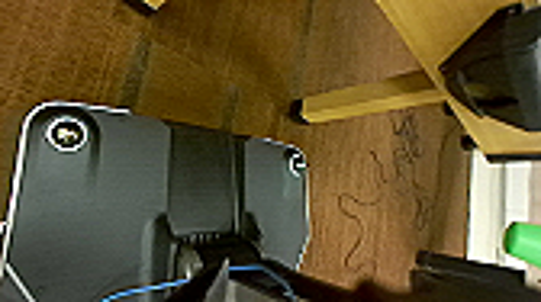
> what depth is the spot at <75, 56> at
70.9 cm.
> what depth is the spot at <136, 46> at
80.2 cm.
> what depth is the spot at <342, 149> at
143.1 cm.
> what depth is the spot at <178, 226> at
58.6 cm.
